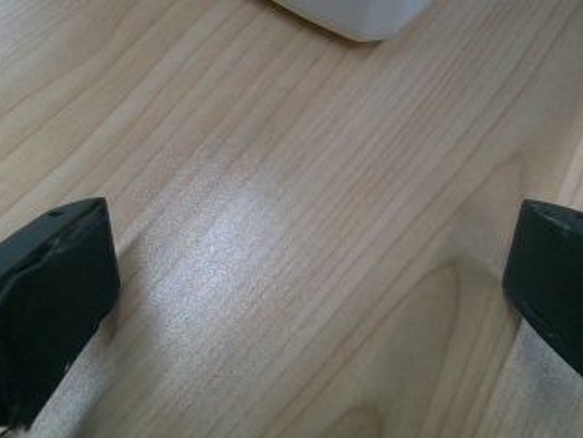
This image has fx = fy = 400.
Could you estimate how far the surface at (350,409) is from the camera?
88 mm or so.

Can you tell how far the surface at (110,176) is from the camera?
The depth is 108 mm.

Estimate how far from the lens the surface at (359,42) is.
It's 131 mm away.

Is it more than 40 mm from the camera to the surface at (172,378)? True or false?
true

i need the depth for the surface at (551,230)
It's roughly 75 mm from the lens.

